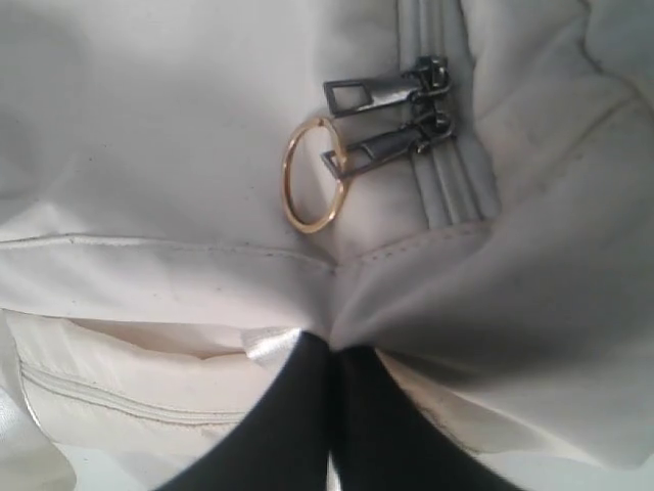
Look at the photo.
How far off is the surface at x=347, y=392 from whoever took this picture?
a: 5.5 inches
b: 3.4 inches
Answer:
b
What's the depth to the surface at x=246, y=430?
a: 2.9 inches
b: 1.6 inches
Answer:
a
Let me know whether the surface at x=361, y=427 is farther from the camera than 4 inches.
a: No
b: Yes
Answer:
a
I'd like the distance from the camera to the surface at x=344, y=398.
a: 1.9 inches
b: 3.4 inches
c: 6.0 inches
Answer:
b
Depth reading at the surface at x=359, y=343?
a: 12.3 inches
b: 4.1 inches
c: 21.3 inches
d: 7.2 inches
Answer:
b
